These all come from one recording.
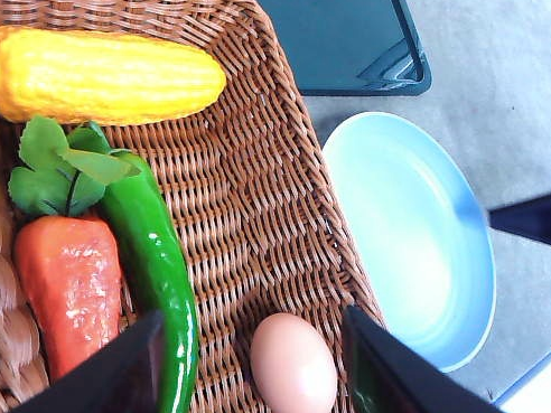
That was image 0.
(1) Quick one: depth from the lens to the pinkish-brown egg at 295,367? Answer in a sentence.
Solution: The pinkish-brown egg at 295,367 appears at a camera distance of 264 millimetres.
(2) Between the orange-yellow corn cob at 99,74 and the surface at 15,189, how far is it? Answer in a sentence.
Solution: The actual distance between the surface at 15,189 and the orange-yellow corn cob at 99,74 is close to 67 millimetres.
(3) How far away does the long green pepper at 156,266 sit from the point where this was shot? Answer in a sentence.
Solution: The camera sees the long green pepper at 156,266 at a depth of 242 millimetres.
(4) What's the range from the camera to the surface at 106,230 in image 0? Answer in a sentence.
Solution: The surface at 106,230 in image 0 appears at a camera distance of 227 millimetres.
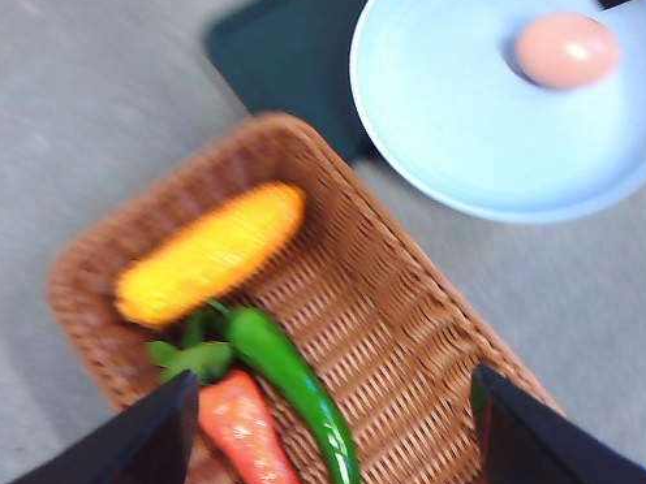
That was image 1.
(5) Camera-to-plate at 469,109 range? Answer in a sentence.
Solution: Along the camera's viewing axis, the plate at 469,109 is 440 millimetres out.
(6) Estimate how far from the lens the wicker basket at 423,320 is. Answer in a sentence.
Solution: The camera is separated from the wicker basket at 423,320 by 370 millimetres.
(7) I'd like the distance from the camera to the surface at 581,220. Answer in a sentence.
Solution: In this image, the depth of the surface at 581,220 is roughly 426 millimetres.
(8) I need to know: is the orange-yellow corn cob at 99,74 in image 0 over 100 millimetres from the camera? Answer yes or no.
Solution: yes
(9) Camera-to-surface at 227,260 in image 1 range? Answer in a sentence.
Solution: The camera sees the surface at 227,260 in image 1 at a depth of 376 millimetres.
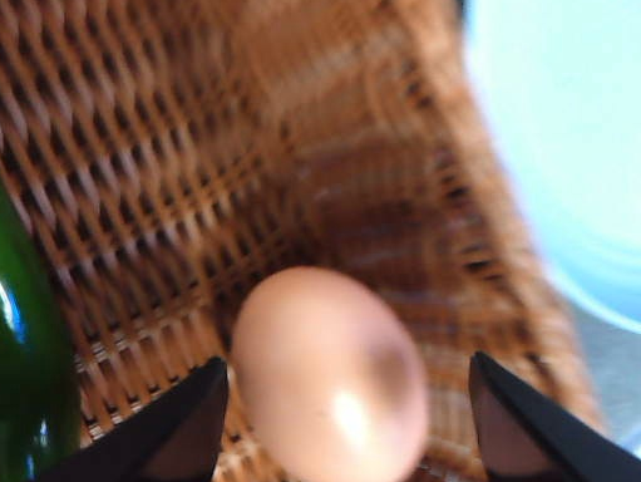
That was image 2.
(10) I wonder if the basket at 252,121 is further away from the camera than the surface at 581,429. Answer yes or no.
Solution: yes
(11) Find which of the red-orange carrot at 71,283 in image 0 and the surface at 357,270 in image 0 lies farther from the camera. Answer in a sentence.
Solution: Of the red-orange carrot at 71,283 in image 0 and the surface at 357,270 in image 0, the camera is farther from the surface at 357,270 in image 0.
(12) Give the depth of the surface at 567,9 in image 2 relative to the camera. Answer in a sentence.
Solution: Relative to the camera, the surface at 567,9 in image 2 sits at a depth of 206 millimetres.
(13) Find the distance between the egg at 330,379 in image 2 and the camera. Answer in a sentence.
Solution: The camera is separated from the egg at 330,379 in image 2 by 128 millimetres.
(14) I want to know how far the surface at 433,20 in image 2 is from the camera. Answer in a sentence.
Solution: The surface at 433,20 in image 2 is at a depth of 118 millimetres.
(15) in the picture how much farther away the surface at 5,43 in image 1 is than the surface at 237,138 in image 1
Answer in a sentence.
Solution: The camera's distance to the surface at 5,43 in image 1 is greater than its distance to the surface at 237,138 in image 1 by 115 millimetres.
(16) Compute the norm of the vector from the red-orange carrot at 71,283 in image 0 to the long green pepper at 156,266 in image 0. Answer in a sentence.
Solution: The long green pepper at 156,266 in image 0 lies at a distance from the red-orange carrot at 71,283 in image 0 of about 43 millimetres.
